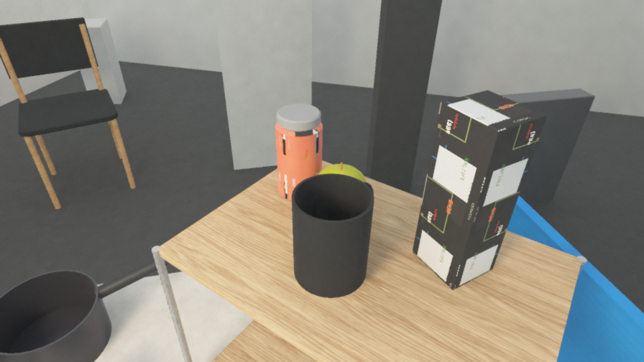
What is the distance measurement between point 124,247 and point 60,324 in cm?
128.2

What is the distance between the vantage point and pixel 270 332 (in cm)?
74.2

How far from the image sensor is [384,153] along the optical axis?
2.169 m

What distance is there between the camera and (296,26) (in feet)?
7.001

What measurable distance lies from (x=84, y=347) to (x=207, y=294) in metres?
0.224

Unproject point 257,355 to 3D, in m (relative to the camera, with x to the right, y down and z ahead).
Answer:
(-0.110, 0.299, 0.704)

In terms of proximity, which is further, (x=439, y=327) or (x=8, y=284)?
(x=8, y=284)

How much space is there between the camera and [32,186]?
92.56 inches

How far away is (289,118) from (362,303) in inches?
9.50

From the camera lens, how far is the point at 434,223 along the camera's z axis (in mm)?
453

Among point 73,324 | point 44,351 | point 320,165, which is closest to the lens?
point 320,165

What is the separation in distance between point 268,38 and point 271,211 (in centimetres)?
176.2

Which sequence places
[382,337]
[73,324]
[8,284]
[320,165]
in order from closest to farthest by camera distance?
[382,337] < [320,165] < [73,324] < [8,284]

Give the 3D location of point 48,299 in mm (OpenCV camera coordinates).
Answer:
(-507, 219, 762)

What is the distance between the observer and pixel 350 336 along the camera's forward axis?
40.8 centimetres

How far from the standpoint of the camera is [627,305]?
538mm

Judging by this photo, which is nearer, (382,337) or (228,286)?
(382,337)

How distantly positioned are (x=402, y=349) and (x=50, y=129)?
2.137m

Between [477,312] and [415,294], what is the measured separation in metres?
0.066

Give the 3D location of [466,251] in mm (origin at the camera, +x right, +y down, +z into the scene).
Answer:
(149, 73, 426)

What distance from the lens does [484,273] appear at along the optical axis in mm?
478

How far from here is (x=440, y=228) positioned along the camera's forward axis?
1.467 ft

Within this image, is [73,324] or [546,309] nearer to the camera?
[546,309]
